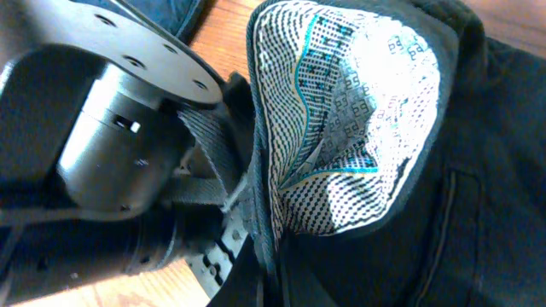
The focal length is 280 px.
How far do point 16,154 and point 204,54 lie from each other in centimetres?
33.1

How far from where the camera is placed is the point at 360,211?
76mm

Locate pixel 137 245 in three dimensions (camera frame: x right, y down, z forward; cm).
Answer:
(-6.7, 4.7, 13.9)

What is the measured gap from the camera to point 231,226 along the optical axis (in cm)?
18.4

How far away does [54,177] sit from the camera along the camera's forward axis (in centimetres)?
9.3

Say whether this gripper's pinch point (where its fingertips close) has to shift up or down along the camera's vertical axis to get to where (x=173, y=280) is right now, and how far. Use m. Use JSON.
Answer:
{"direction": "down", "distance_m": 0.118}

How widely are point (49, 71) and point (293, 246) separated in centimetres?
8.3

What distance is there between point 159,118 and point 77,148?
2.8 centimetres

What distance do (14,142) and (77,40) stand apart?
34 mm

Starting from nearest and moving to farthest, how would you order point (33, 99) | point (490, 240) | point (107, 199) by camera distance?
point (33, 99) → point (107, 199) → point (490, 240)

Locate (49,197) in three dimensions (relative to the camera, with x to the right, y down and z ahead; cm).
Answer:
(-7.7, 1.6, 9.5)

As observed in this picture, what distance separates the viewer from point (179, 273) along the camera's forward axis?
0.33m

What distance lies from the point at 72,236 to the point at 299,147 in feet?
0.34

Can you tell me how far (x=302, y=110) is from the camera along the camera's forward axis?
8.1cm

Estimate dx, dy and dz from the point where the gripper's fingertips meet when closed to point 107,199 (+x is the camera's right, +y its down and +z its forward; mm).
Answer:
(-60, -18, 7)

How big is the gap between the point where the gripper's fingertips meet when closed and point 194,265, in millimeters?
127

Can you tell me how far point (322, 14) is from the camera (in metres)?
0.08

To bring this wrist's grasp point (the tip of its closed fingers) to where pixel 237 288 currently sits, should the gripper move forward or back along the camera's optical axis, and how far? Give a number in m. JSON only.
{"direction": "back", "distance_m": 0.031}

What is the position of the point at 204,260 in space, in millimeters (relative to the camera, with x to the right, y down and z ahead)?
(-46, 76, 194)

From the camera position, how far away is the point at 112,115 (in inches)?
3.39

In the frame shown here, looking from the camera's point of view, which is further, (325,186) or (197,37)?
(197,37)

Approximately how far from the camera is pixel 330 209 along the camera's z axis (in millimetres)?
77

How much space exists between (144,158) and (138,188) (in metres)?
0.02

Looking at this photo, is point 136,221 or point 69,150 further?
point 136,221

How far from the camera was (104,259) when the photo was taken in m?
0.13

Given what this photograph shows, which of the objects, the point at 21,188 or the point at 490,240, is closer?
the point at 21,188

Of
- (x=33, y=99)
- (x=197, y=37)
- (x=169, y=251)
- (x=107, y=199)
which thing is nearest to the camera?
(x=33, y=99)
